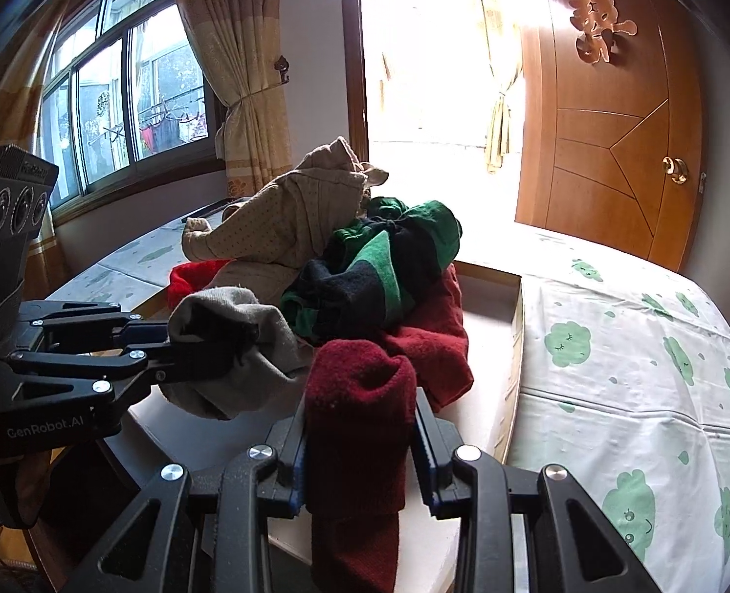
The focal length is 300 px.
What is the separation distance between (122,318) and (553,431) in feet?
0.847

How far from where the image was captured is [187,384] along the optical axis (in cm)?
13.1

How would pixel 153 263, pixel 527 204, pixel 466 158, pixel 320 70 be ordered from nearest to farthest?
pixel 153 263
pixel 320 70
pixel 527 204
pixel 466 158

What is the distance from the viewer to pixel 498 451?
0.132 metres

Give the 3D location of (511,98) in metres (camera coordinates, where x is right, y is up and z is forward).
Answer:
(1.209, 1.665, 1.915)

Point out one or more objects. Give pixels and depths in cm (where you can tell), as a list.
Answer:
- maroon garment [358,422]: 9.2 cm
- grey garment [267,372]: 13.7 cm
- wooden door [617,128]

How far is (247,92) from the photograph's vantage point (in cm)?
86.1

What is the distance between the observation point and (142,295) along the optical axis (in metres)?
0.308

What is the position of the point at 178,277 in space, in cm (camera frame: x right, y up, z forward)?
(-17.5, 2.1, 24.6)

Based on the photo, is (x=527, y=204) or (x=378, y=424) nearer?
(x=378, y=424)

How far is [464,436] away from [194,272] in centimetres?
25.9

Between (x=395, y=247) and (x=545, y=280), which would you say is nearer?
(x=395, y=247)

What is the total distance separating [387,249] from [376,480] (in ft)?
0.400

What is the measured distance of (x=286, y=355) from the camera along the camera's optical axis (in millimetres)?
146

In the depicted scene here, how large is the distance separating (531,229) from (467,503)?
0.492 meters

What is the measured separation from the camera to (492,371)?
0.190 m

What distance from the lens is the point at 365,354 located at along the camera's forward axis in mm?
105

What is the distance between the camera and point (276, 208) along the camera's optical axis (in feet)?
0.682
